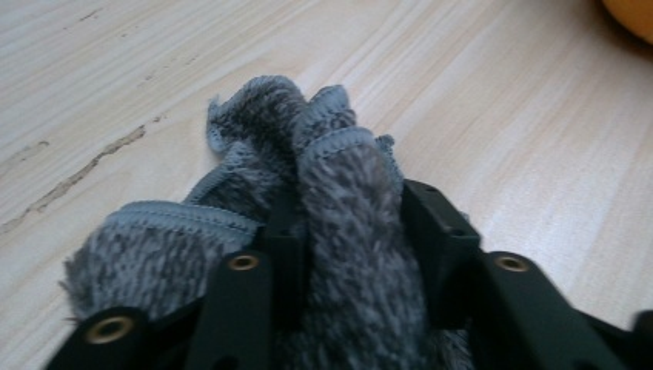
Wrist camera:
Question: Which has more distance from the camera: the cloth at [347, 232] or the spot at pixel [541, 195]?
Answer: The spot at pixel [541, 195].

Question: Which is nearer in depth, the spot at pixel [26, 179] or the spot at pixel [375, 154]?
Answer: The spot at pixel [375, 154].

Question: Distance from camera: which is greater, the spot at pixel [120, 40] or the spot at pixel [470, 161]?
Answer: The spot at pixel [120, 40].

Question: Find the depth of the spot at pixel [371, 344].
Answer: About 0.068 metres.

